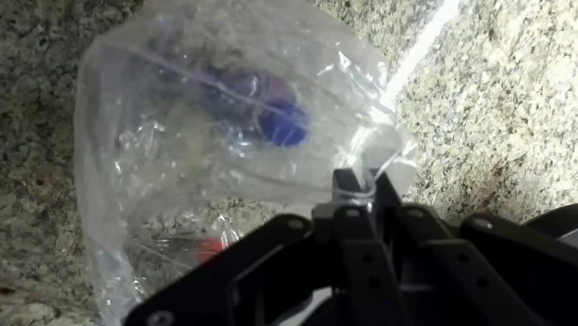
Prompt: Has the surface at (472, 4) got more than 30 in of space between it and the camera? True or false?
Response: False.

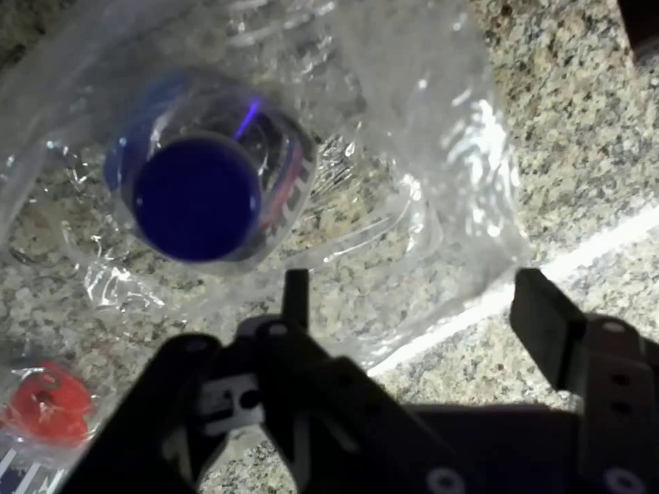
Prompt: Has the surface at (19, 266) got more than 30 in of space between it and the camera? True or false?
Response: False.

